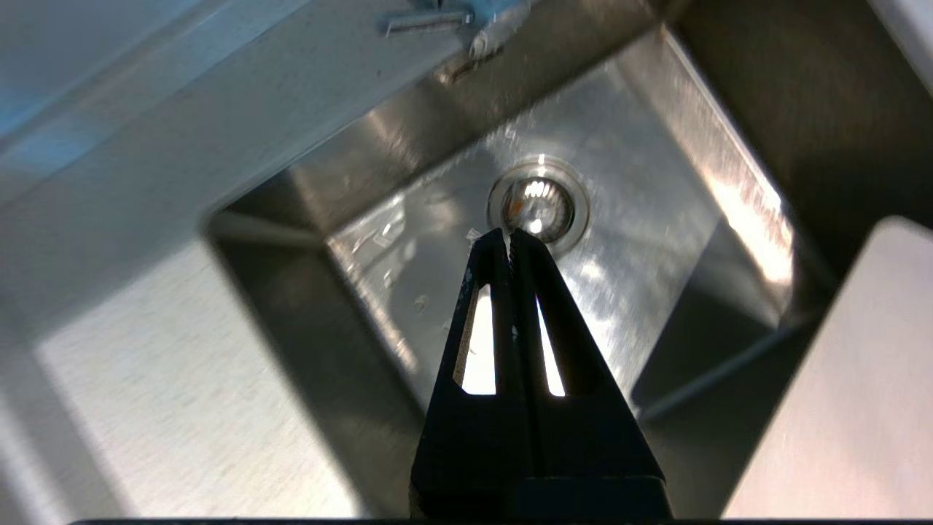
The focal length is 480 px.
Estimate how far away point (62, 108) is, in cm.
35.0
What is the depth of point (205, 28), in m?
0.364
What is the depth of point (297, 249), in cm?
52.3
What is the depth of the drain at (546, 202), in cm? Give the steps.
Real size ≈ 12.0 cm
Edges: (497, 181), (587, 220)
Size in the image = √((587 - 497)² + (220 - 181)²) = 98 px
Distance = focal length × real size / size in the image = 480 × 12.0 / 98 = 58.8 cm
